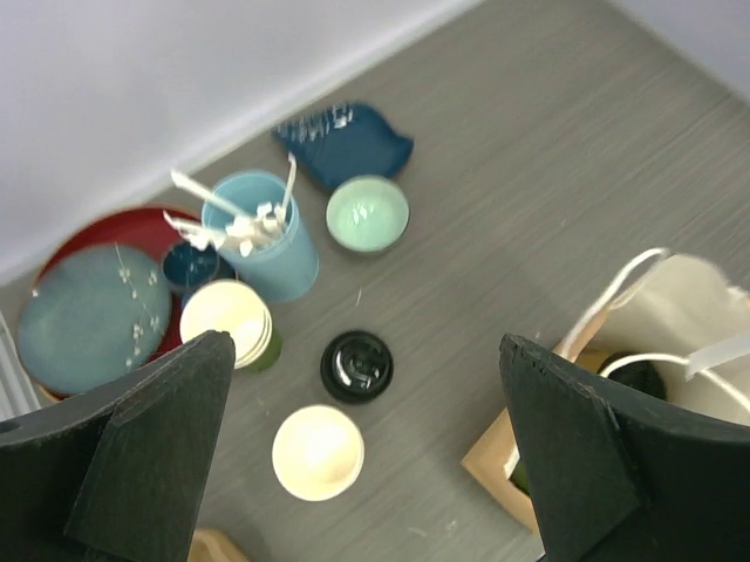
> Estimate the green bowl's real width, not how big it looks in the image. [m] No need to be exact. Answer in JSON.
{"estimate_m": 0.11}
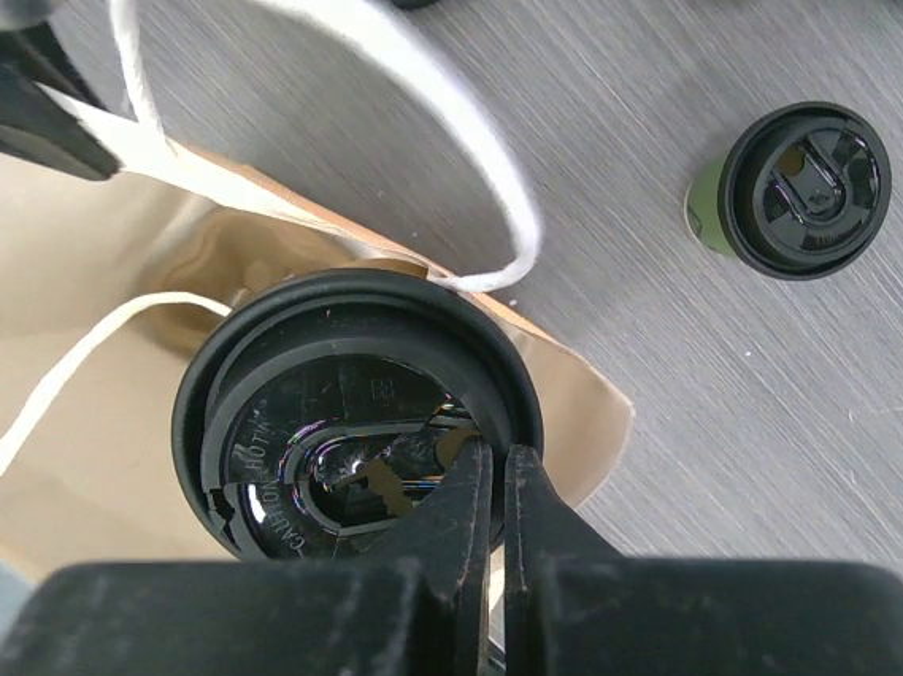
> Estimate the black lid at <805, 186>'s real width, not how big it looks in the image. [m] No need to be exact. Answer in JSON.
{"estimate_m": 0.08}
